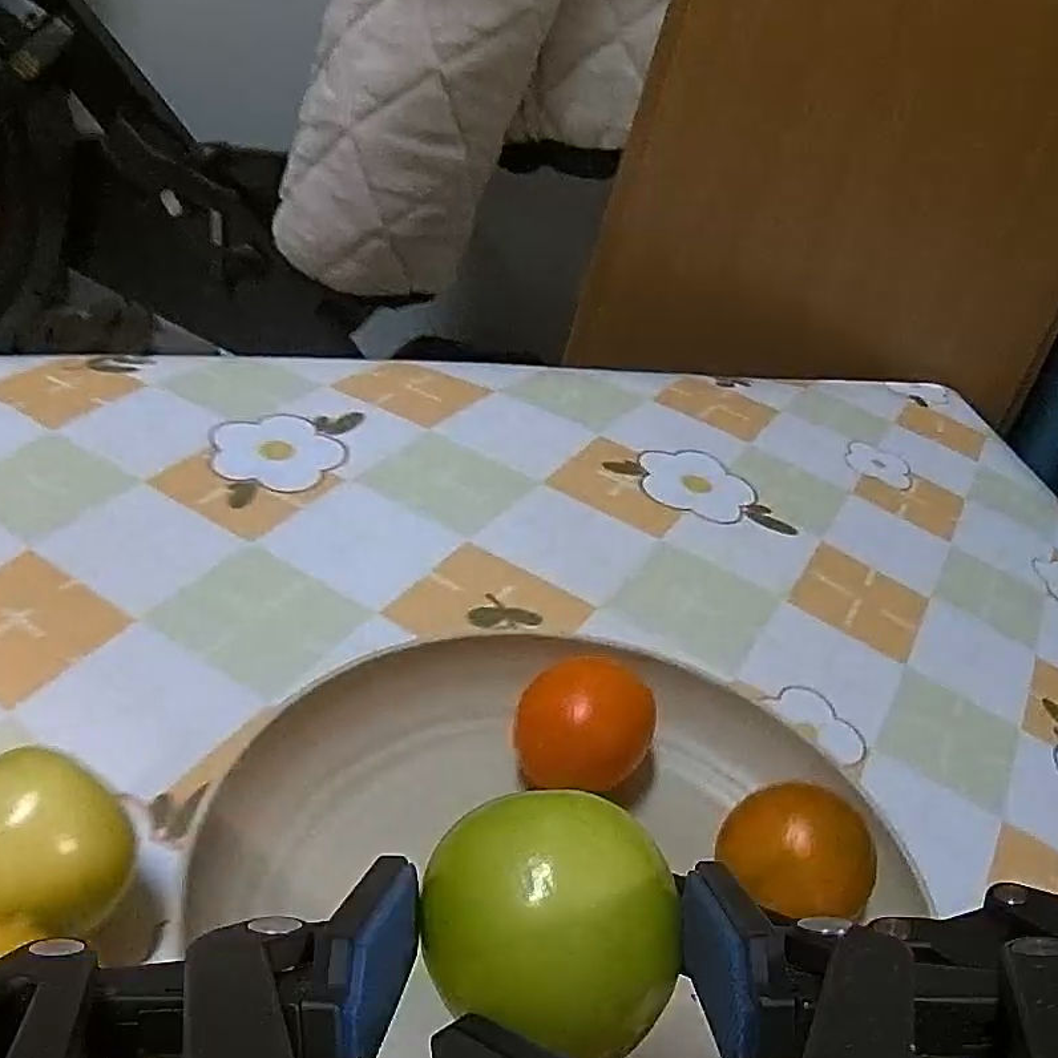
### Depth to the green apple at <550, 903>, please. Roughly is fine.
0.14 m

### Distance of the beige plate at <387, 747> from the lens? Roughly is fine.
0.27 m

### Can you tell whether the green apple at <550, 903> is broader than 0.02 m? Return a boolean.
true

